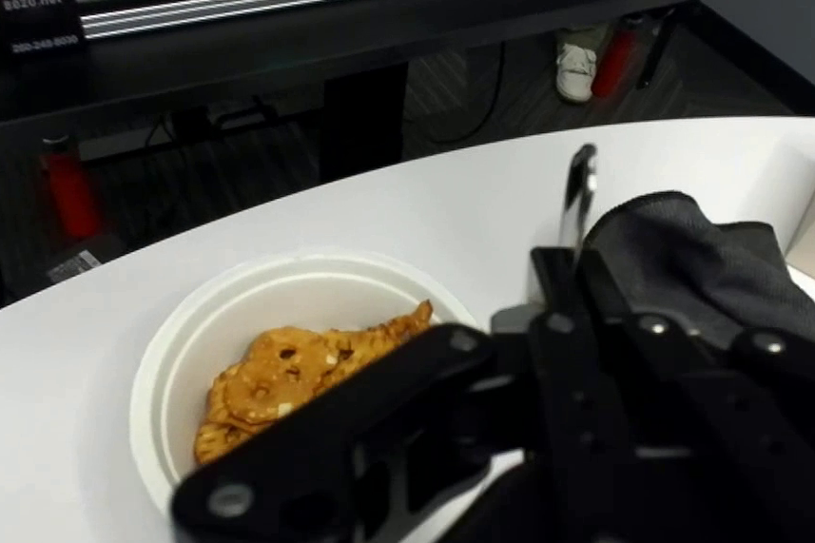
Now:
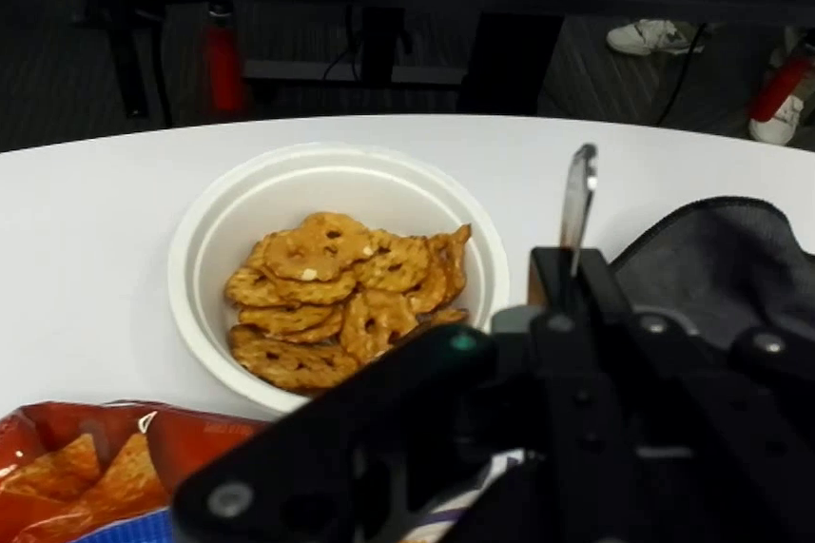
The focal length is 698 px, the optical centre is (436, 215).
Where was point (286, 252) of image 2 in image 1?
[248, 392]
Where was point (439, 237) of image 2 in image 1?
[398, 320]
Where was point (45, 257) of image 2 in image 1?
out of view
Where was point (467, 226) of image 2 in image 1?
[426, 303]
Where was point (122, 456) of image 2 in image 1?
out of view
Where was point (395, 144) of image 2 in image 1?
[299, 227]
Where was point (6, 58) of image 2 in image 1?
out of view
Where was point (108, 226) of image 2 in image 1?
[19, 428]
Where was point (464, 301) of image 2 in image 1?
hidden
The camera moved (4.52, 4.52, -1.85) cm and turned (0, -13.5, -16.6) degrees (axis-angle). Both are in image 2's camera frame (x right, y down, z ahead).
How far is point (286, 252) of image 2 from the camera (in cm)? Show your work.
In image 1: (248, 392)
Lens distortion: small
With the camera's turn undone = (248, 392) rotated by (0, 13.5, 16.6) degrees = (374, 349)
Disparity in y = 349 - 252 = 97 px
Pixels from centre = 349 - 215 = 134 px
Depth = (focal length * move down - pixels from centre * move ahead) / disparity = (698 * 4.52 - 134 * (-1.85)) / 97 = (3154.96 - (-247.9)) / 97 = 3402.86 / 97 = 35.1 cm
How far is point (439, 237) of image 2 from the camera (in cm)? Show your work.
In image 1: (398, 320)
Lens distortion: small
With the camera's turn undone = (398, 320) rotated by (0, 13.5, 16.6) degrees = (533, 330)
Disparity in x = 533 - 439 = 94 px
Pixels from centre = 533 - 436 = 97 px
Depth = (focal length * move right - pixels from centre * move ahead) / disparity = (698 * 4.52 - 97 * (-1.85)) / 94 = (3154.96 - (-179.45)) / 94 = 3334.41 / 94 = 35.5 cm
